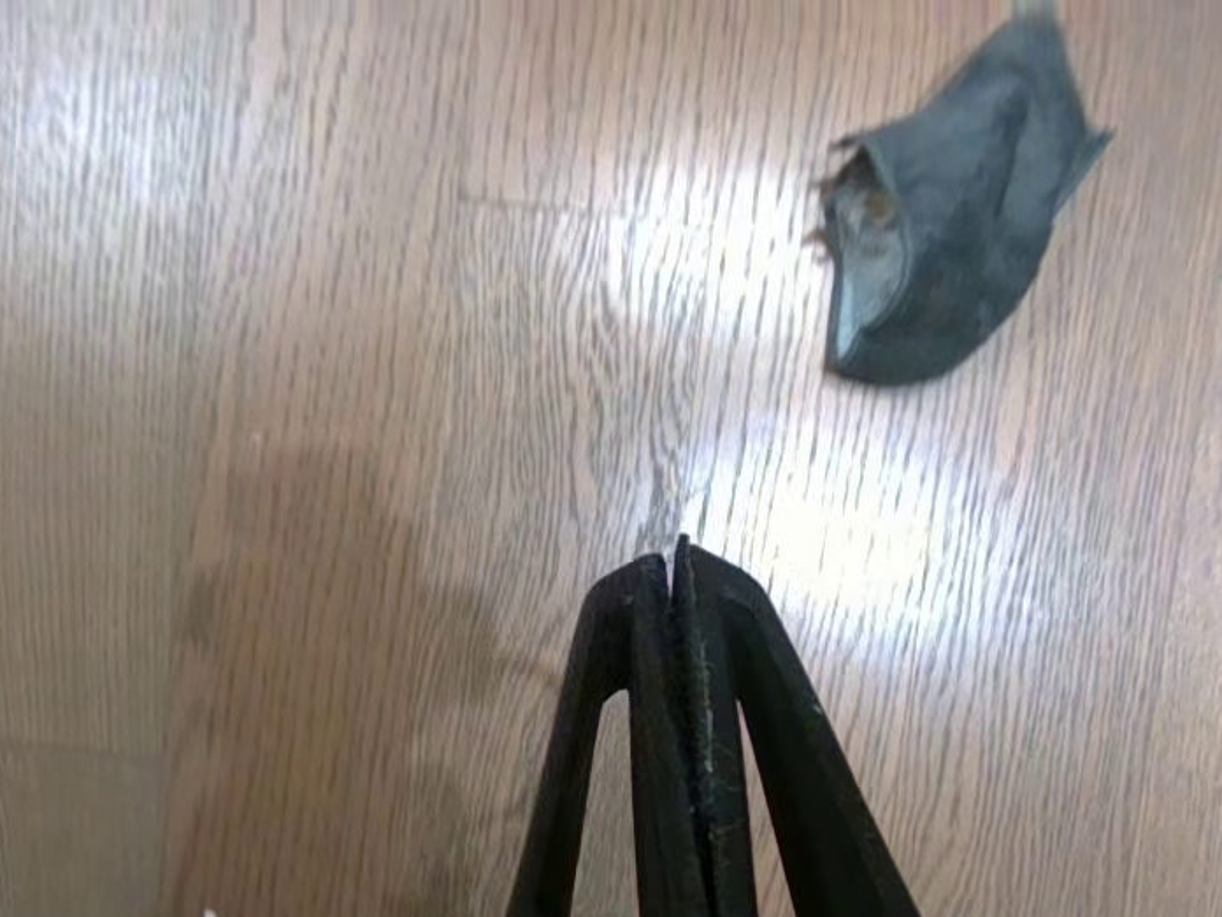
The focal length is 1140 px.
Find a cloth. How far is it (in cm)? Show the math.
Pixel: (948, 204)
Endpoints: (891, 120), (1021, 301)
Apparent size = √((1021 − 891)² + (301 − 120)²) = 223 px
True size ≈ 10.2 cm
Depth = focal length × true size ÷ apparent size = 1140 × 10.2 ÷ 223 = 52.1 cm
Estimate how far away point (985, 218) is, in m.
0.497
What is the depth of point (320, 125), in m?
0.565
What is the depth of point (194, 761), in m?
0.592
